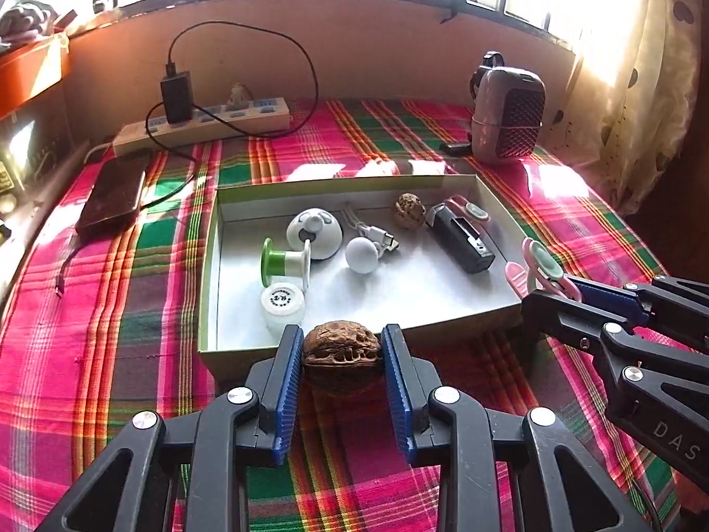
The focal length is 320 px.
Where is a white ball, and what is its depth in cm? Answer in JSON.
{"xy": [362, 254], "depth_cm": 22.3}
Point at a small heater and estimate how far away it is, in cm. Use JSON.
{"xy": [510, 97], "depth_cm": 30.7}
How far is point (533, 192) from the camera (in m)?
0.35
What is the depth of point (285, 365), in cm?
9.1
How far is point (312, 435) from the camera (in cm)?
15.3
